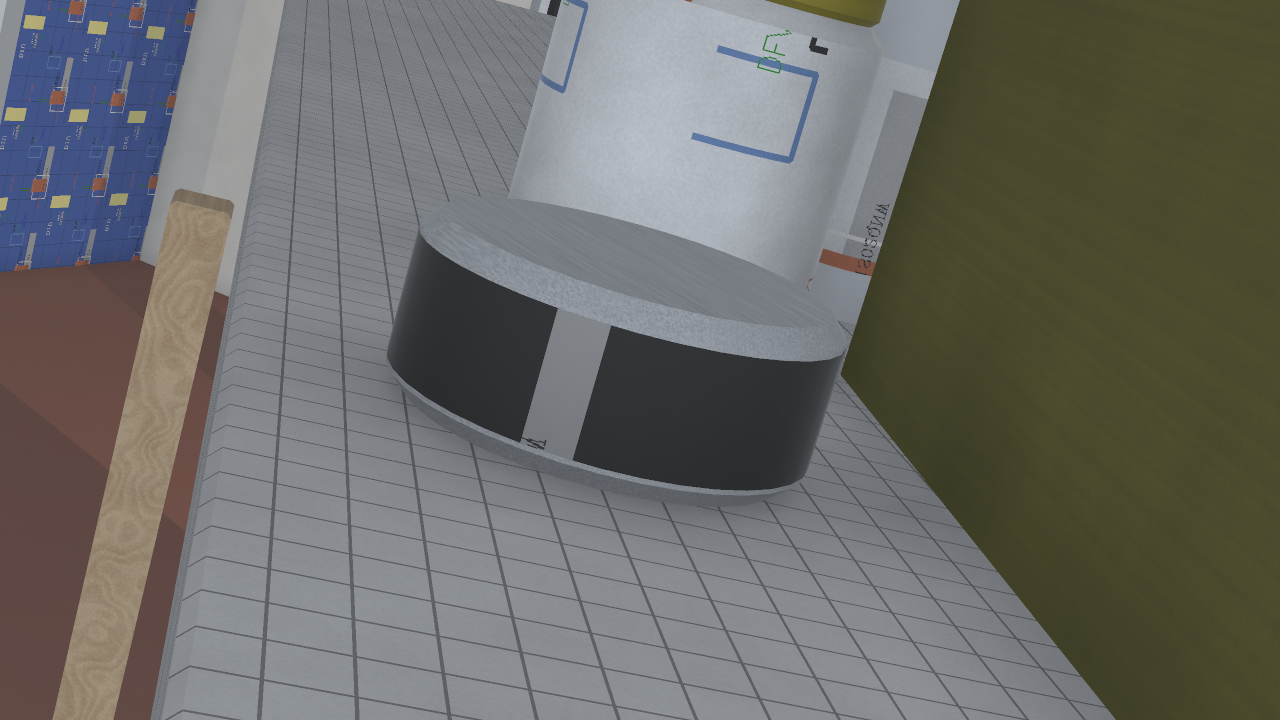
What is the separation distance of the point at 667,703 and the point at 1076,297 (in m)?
0.136

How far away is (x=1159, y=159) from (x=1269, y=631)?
101 mm

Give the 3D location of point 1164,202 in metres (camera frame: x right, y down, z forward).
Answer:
(0.090, -0.027, 0.321)

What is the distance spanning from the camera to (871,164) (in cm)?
54.2

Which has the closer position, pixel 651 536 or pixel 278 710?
pixel 278 710

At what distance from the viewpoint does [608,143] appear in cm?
46.0

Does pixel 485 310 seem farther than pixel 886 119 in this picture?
No

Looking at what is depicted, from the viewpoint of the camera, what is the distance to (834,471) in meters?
0.389

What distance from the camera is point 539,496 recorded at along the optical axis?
32.0 centimetres

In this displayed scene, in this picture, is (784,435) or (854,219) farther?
(854,219)

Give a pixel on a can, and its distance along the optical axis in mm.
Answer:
(613, 352), 323 mm

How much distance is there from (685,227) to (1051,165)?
0.110m

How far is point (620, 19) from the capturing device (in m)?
0.457

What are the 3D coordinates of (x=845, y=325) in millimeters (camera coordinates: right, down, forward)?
(60, -10, 549)

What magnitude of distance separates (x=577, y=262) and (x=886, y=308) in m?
0.138

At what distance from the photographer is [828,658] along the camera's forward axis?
0.284m

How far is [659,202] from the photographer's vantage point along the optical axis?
459mm

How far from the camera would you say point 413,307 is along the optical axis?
34.6 centimetres
